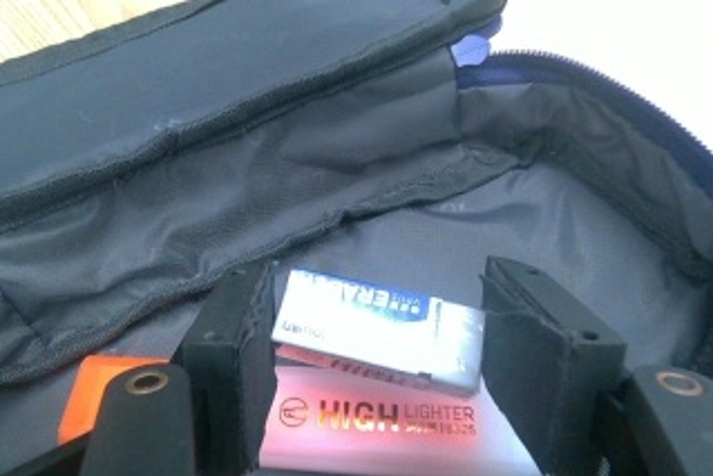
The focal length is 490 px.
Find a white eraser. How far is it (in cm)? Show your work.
Location: (387, 334)
Opposite edges: (279, 312), (478, 352)
Apparent size = √((478 - 279)² + (352 - 312)²) = 203 px
Real size ≈ 3.7 cm
Distance = focal length · real size / apparent size = 490 · 3.7 / 203 = 8.9 cm
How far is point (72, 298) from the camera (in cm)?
14.0
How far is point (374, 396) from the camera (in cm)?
11.7
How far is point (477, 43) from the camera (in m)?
0.157
